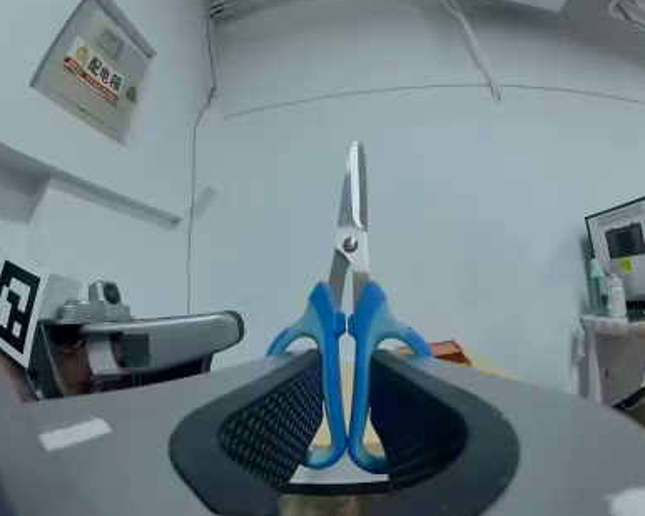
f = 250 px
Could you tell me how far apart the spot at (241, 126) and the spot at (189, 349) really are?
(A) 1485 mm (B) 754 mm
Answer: (A) 1485 mm
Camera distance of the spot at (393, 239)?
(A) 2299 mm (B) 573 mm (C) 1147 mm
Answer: (C) 1147 mm
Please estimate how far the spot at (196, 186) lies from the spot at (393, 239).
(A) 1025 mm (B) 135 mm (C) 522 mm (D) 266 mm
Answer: (A) 1025 mm
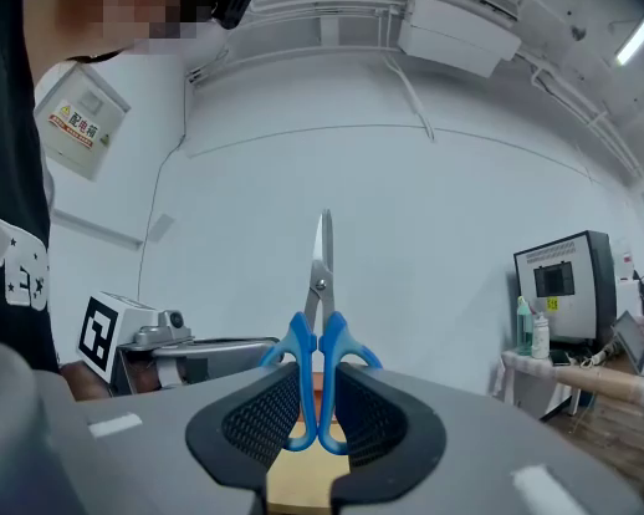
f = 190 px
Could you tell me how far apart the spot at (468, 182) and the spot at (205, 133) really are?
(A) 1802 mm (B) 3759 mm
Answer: (A) 1802 mm
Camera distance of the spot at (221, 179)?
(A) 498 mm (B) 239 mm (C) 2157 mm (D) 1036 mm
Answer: (D) 1036 mm
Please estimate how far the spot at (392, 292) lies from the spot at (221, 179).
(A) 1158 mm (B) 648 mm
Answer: (A) 1158 mm
